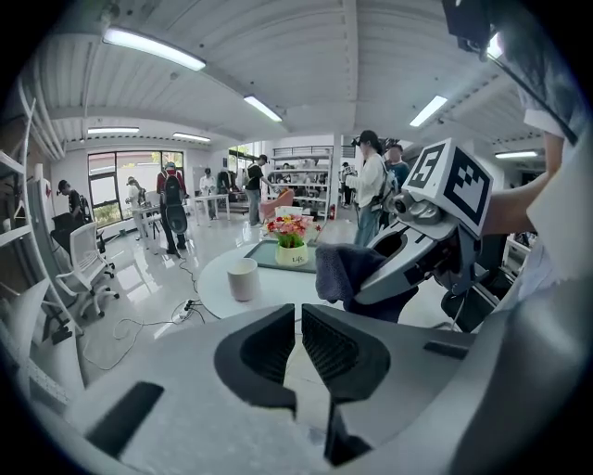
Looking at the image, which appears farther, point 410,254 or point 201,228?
point 201,228

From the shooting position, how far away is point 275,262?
540mm

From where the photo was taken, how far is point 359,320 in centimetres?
7.3

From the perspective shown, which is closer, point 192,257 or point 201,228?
point 192,257

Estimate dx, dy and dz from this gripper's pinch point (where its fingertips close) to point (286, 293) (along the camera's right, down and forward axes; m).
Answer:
(-0.037, 0.111, 0.274)

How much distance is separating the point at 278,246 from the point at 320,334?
0.435 m

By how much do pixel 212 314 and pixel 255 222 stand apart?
9.967 feet

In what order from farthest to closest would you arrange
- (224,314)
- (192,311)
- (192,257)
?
1. (192,257)
2. (192,311)
3. (224,314)

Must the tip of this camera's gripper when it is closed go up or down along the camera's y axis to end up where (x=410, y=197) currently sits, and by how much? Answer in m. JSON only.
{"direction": "up", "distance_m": 0.098}

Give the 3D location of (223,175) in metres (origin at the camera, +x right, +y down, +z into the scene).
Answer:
(-2.483, -2.063, 4.240)

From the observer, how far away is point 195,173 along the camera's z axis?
400.9cm

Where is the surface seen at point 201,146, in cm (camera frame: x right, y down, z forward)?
(-334.2, -317.2, 385.3)

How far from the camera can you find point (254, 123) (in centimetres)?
306.3

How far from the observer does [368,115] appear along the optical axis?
236.2 centimetres

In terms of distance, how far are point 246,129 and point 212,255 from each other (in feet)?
12.143

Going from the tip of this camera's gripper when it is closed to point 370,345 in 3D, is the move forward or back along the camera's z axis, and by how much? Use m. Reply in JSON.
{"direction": "back", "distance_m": 0.063}

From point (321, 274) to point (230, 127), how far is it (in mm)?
4690

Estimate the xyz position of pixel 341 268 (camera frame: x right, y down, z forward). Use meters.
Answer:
(0.044, 0.032, 0.133)

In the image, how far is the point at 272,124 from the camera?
3172mm

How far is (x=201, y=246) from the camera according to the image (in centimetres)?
210.9

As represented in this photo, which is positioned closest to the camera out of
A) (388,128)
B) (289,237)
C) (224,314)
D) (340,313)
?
(340,313)

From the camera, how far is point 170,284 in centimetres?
118.7

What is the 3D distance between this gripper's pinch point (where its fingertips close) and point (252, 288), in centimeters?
28.1

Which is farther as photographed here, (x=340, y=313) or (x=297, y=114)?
(x=297, y=114)

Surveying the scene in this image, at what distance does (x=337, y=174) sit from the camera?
364.4 centimetres

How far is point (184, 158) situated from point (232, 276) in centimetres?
576.8

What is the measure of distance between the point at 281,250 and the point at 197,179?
17.559 feet
